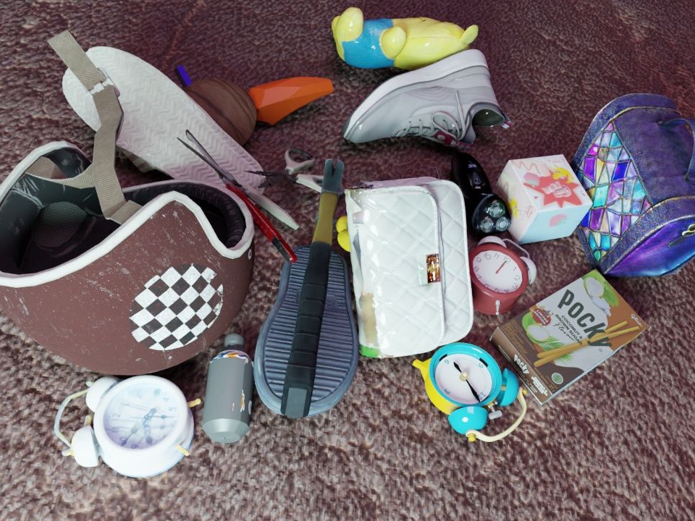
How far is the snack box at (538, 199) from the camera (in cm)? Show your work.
Edge pixels: (503, 198), (590, 198)
Actual span across the view ~ 12.2 cm
Apparent span = 590 - 503 = 87 px
Focal length ~ 660 px
Depth = focal length * actual span / apparent span = 660 * 12.2 / 87 = 92.6 cm
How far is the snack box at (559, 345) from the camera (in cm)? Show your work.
Edge pixels: (515, 373), (622, 297)
Actual span across the view ~ 16.6 cm
Apparent span = sqrt((622 - 515)**2 + (373 - 297)**2) = 131 px
Depth = focal length * actual span / apparent span = 660 * 16.6 / 131 = 83.6 cm
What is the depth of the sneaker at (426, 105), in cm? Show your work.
Edge pixels: (344, 138), (491, 82)
Actual span across the view ~ 22.8 cm
Apparent span = sqrt((491 - 344)**2 + (138 - 82)**2) = 157 px
Depth = focal length * actual span / apparent span = 660 * 22.8 / 157 = 95.8 cm
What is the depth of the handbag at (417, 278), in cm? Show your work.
Edge pixels: (409, 178), (409, 356)
Actual span across the view ~ 19.9 cm
Apparent span = 356 - 178 = 178 px
Depth = focal length * actual span / apparent span = 660 * 19.9 / 178 = 73.8 cm
